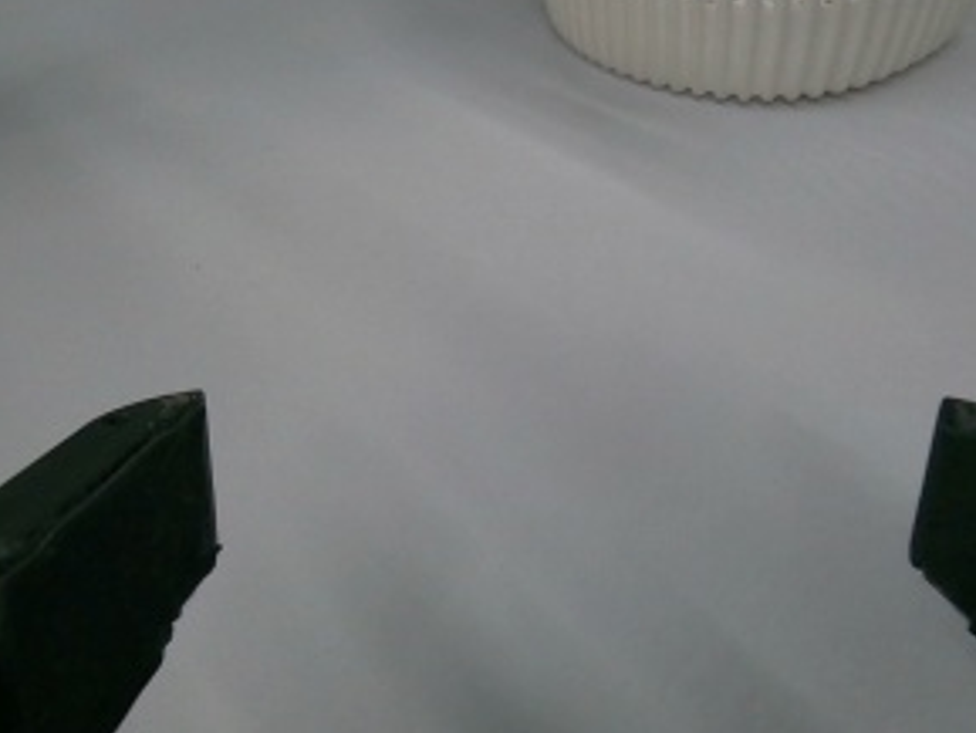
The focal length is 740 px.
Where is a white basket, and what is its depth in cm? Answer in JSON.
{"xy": [771, 28], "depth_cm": 21.1}
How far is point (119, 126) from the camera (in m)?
0.292
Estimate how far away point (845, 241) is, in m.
0.186
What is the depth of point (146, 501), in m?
0.074
